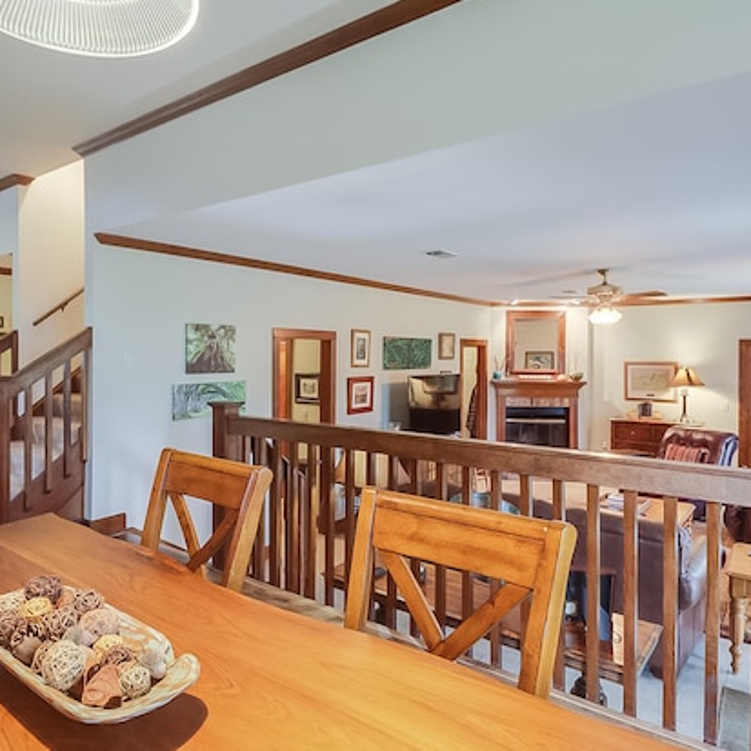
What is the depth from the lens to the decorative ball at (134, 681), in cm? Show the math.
Edge pixels: (132, 662), (132, 699)
Real span across the line of sight ≈ 5.4 cm
Apparent span = 699 - 662 = 37 px
Focal length ≈ 580 px
Depth = focal length · real span / apparent span = 580 · 5.4 / 37 = 84.6 cm
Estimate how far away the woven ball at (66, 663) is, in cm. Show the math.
Edge pixels: (37, 655), (85, 673)
Real span across the line of sight ≈ 7.3 cm
Apparent span = √((85 - 37)² + (673 - 655)²) = 51 px
Depth = focal length · real span / apparent span = 580 · 7.3 / 51 = 83.0 cm
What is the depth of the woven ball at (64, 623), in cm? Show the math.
Edge pixels: (45, 623), (79, 623)
Real span across the line of sight ≈ 5.5 cm
Apparent span = 79 - 45 = 34 px
Depth = focal length · real span / apparent span = 580 · 5.5 / 34 = 93.8 cm
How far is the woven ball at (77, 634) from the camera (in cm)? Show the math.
Edge pixels: (66, 629), (96, 640)
Real span across the line of sight ≈ 4.9 cm
Apparent span = √((96 - 66)² + (640 - 629)²) = 32 px
Depth = focal length · real span / apparent span = 580 · 4.9 / 32 = 88.8 cm
